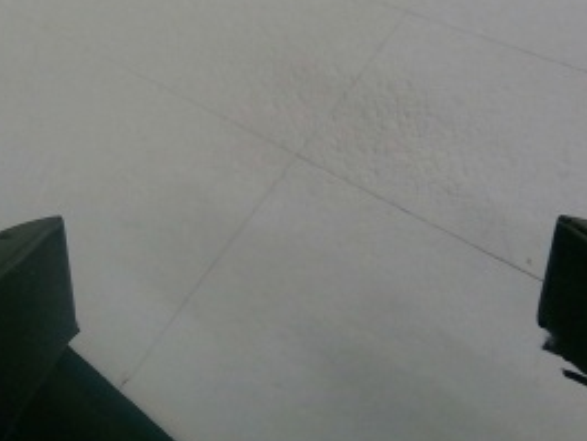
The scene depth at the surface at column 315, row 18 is 229 mm.
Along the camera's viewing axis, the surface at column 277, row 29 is 228 mm out.
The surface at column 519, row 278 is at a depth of 167 mm.
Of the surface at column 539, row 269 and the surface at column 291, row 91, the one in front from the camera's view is the surface at column 539, row 269.
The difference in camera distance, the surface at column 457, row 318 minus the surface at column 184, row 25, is -73 mm.
